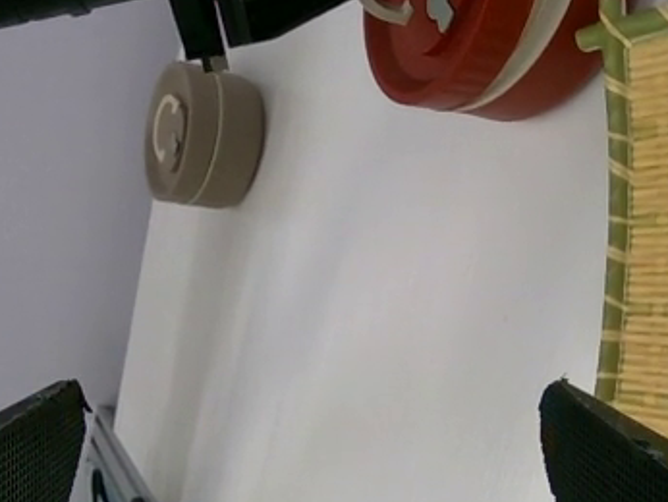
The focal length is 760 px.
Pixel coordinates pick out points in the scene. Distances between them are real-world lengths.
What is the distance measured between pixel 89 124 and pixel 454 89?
0.639 meters

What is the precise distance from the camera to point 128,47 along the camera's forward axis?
2.841 ft

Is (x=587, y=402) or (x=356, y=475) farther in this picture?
(x=356, y=475)

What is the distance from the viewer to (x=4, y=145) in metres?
0.826

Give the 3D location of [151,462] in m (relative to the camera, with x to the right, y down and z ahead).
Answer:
(-0.187, 0.217, 0.764)

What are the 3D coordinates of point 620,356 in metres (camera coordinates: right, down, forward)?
(0.111, 0.041, 0.291)

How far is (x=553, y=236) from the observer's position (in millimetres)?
340

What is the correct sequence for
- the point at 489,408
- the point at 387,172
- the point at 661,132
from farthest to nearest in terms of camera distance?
the point at 387,172 > the point at 489,408 > the point at 661,132

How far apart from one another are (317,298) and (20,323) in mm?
511

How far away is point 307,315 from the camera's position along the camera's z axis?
52.1 cm

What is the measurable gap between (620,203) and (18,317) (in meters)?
0.755

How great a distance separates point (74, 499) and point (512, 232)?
32.13 inches

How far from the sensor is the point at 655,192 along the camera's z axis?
28.9 centimetres

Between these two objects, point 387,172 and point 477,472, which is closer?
point 477,472

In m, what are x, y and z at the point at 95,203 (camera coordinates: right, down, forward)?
(-0.280, -0.055, 0.887)

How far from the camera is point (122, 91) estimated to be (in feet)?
2.865

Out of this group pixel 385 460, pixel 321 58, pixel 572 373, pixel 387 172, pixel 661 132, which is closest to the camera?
pixel 661 132

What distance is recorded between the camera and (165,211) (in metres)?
0.809

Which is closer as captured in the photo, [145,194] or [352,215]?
[352,215]

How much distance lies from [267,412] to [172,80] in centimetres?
28.0

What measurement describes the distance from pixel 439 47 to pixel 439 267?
127mm

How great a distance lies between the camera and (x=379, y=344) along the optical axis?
0.446m

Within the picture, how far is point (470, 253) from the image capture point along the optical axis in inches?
15.22
